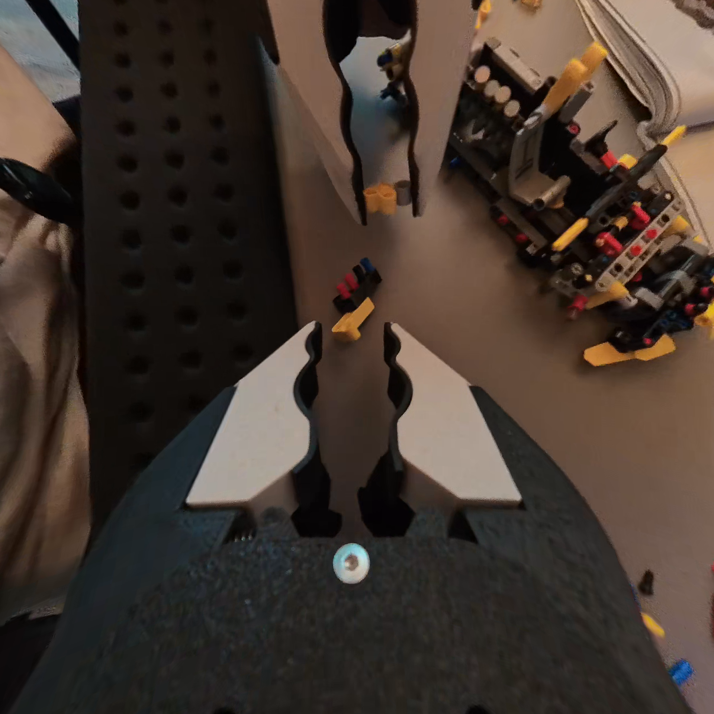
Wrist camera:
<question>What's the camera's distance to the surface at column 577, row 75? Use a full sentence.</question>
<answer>The surface at column 577, row 75 appears at a camera distance of 137 millimetres.</answer>
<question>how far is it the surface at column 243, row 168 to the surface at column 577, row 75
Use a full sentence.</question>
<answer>distance from the surface at column 243, row 168 to the surface at column 577, row 75 is roughly 167 millimetres</answer>
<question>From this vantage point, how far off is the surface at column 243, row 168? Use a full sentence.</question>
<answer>The camera's distance to the surface at column 243, row 168 comes out to 162 millimetres.</answer>
